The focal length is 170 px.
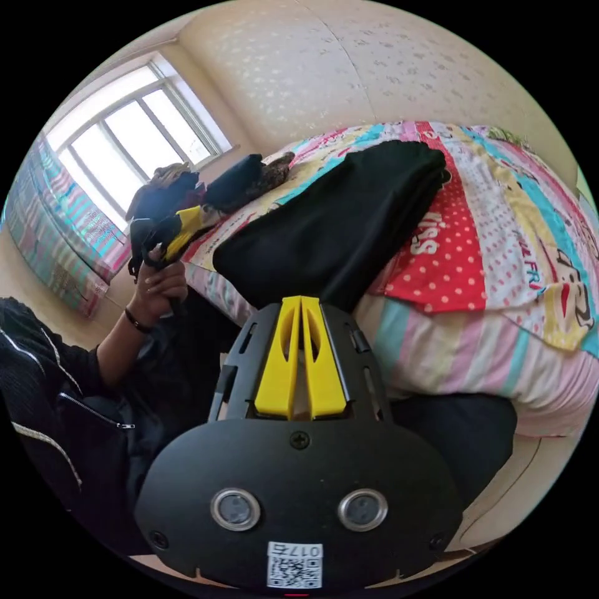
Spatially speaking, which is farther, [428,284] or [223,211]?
[223,211]

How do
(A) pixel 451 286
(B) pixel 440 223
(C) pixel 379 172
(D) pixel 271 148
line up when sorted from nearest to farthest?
(A) pixel 451 286, (B) pixel 440 223, (C) pixel 379 172, (D) pixel 271 148

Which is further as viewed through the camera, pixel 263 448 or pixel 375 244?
pixel 375 244

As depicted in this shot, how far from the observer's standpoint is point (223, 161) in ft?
4.847

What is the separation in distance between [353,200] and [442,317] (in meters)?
0.266

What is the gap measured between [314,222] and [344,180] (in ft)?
0.613

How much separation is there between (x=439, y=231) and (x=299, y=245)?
22.4 cm

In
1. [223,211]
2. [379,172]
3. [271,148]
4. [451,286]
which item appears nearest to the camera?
[451,286]

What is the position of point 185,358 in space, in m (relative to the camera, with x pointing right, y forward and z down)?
(-0.314, 0.405, 0.147)

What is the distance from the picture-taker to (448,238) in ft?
0.609

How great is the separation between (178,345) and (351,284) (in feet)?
1.541

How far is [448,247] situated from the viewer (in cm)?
17.8

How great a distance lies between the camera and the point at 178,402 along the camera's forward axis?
0.321m

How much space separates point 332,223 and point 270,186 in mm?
503

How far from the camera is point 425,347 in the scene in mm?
164

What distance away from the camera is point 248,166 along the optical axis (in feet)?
1.795

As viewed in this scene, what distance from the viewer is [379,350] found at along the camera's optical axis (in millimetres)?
197

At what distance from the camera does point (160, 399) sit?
29.1 centimetres

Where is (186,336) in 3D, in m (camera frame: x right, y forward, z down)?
(-0.332, 0.446, 0.093)

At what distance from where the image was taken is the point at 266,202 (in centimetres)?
54.0

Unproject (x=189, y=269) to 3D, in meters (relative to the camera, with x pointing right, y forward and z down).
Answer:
(-0.390, 0.538, -0.125)

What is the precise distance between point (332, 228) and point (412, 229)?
0.425 feet

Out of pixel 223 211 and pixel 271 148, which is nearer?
pixel 223 211
